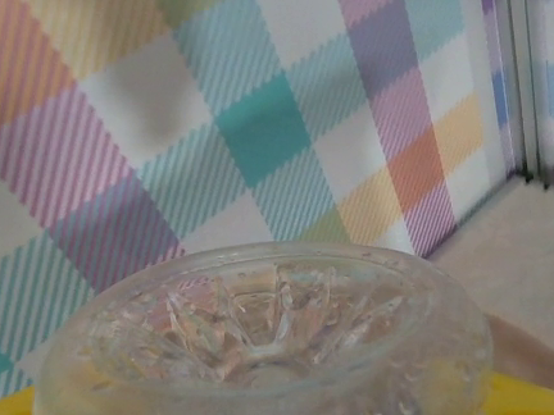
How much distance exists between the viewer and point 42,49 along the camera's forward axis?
0.37 metres

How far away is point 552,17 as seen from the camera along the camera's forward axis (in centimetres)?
62.6

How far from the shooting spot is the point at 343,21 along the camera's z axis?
51.5 centimetres

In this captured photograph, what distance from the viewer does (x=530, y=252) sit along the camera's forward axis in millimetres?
643

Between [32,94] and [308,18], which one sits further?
[308,18]

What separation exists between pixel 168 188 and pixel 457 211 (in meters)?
0.46

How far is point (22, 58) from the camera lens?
1.196 ft

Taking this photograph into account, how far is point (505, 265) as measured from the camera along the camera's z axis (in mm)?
641

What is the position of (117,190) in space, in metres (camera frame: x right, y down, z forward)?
(-0.138, -0.015, 0.438)

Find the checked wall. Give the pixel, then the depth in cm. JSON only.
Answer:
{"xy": [203, 80], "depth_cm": 44.9}

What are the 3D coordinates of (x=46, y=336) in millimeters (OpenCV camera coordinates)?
(-202, 113, 445)

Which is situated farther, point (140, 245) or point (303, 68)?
point (303, 68)

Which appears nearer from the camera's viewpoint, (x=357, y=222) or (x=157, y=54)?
(x=157, y=54)

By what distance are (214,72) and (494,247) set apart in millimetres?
446

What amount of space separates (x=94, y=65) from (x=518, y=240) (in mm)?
561

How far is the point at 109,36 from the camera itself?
1.289 feet

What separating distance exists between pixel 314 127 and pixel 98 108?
228mm

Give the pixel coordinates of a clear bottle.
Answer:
(267, 355)

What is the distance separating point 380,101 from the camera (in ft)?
1.91
